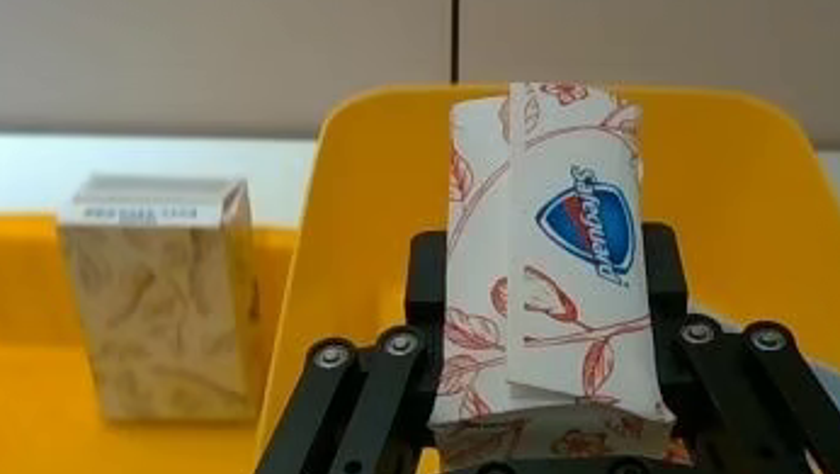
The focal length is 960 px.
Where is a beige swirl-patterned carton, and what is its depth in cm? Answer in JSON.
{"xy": [159, 249], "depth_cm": 35.4}
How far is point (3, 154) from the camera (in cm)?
55.3
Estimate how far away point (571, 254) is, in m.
0.159
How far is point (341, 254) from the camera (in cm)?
40.6
